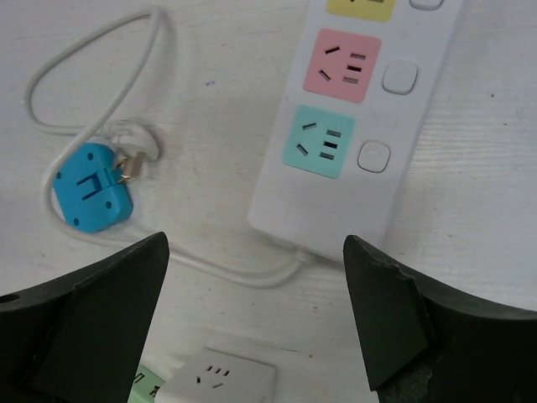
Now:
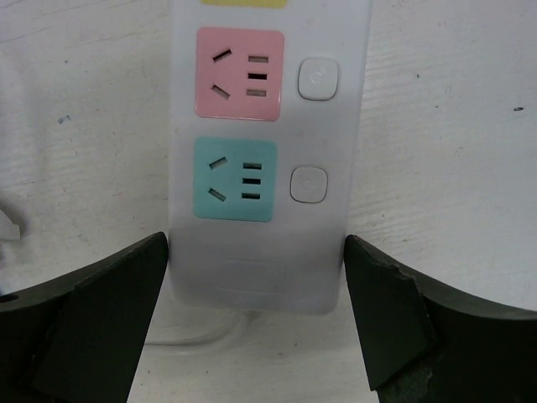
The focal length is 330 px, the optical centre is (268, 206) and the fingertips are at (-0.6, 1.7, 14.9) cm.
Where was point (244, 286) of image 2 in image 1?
[304, 225]
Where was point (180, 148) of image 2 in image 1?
[285, 110]
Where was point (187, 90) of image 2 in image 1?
[301, 70]
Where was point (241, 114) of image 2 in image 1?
[335, 94]
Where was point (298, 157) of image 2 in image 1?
[370, 134]
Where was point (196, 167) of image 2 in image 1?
[293, 126]
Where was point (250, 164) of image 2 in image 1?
[332, 131]
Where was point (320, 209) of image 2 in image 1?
[378, 178]
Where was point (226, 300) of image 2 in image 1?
[287, 232]
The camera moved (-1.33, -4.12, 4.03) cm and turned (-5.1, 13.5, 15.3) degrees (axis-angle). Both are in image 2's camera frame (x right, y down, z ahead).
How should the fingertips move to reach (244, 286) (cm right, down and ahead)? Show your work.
Same point in image 1: (304, 225)
Lens distortion: small
With the camera's turn undone = (304, 225) rotated by (5.1, -13.5, -15.3) degrees = (227, 196)
Disparity in y = 196 - 286 = -90 px
Pixels from centre = 196 - 206 = -10 px
Depth = (focal length * move down - pixels from centre * move ahead) / disparity = (330 * (-4.12) - (-10) * 4.03) / (-90) = (-1359.6 - (-40.3)) / (-90) = -1319.3 / (-90) = 14.7 cm
Right of the camera = (x - centre x) * depth / focal length = (244 - 268) * 14.7 / 330 = -1.1 cm
Down from the camera = (y - centre y) * depth / focal length = (286 - 206) * 14.7 / 330 = 3.6 cm
From the fingertips = (right, down, depth) - fingertips = (-1.1, 3.6, 14.7) - (-0.6, 1.7, 14.9) = (-0.5, 1.9, -0.2) cm
If I closed now, would that point be between the fingertips? maybe
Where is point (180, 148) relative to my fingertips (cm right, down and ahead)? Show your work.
Same point in image 1: (285, 110)
Lens distortion: small
With the camera's turn undone = (285, 110) rotated by (5.1, -13.5, -15.3) degrees = (175, 84)
Disparity in y = 84 - 148 = -64 px
Pixels from centre = 84 - 206 = -122 px
Depth = (focal length * move down - pixels from centre * move ahead) / disparity = (330 * (-4.12) - (-122) * 4.03) / (-64) = (-1359.6 - (-491.66)) / (-64) = -867.94 / (-64) = 13.6 cm
Right of the camera = (x - centre x) * depth / focal length = (180 - 268) * 13.6 / 330 = -3.6 cm
Down from the camera = (y - centre y) * depth / focal length = (148 - 206) * 13.6 / 330 = -2.4 cm
From the fingertips = (right, down, depth) - fingertips = (-3.6, -2.4, 13.6) - (-0.6, 1.7, 14.9) = (-3.0, -4.1, -1.3) cm
If I closed now, would that point be between the fingertips? no
